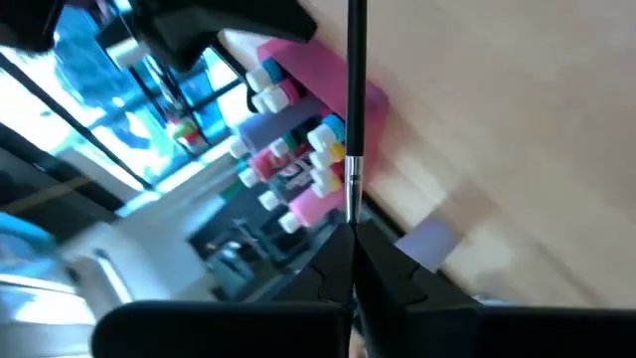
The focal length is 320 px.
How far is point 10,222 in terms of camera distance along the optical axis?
3250 millimetres

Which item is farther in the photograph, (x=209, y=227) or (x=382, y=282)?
(x=209, y=227)

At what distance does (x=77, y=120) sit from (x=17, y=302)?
5.780 feet

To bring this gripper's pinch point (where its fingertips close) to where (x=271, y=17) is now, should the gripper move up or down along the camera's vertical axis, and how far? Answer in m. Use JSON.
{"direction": "up", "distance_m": 0.093}

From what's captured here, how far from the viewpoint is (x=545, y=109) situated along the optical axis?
0.24m

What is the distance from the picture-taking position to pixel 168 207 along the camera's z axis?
4.19 metres

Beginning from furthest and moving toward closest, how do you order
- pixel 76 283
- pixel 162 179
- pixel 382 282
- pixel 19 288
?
pixel 162 179
pixel 76 283
pixel 19 288
pixel 382 282

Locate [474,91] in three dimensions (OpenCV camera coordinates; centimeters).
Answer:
(13.5, -7.9, 28.1)

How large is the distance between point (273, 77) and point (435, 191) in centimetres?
25.6

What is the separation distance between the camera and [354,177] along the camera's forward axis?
106mm

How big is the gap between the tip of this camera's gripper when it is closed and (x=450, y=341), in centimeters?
6.9

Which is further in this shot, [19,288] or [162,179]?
[162,179]

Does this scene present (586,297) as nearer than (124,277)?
Yes

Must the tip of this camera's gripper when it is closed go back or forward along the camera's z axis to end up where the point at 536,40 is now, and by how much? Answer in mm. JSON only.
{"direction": "forward", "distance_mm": 107}

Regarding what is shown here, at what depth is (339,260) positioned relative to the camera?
7.7cm

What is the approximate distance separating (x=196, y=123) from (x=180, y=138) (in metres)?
0.18

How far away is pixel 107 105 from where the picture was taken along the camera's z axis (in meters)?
3.41

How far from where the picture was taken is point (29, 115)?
3014mm

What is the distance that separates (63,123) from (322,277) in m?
4.16

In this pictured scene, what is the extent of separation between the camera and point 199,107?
282.7 centimetres

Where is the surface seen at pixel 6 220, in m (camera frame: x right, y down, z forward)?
(-3.164, 0.381, 3.205)

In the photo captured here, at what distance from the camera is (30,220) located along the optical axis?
11.416ft

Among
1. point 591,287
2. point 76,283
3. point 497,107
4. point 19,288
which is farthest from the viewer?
point 76,283

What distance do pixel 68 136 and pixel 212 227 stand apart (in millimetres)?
1780

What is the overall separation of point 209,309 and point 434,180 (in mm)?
406

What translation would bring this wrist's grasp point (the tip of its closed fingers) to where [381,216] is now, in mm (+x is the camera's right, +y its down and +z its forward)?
(100, 43, 481)

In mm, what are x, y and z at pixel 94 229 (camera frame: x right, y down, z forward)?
(-2799, 579, 3942)
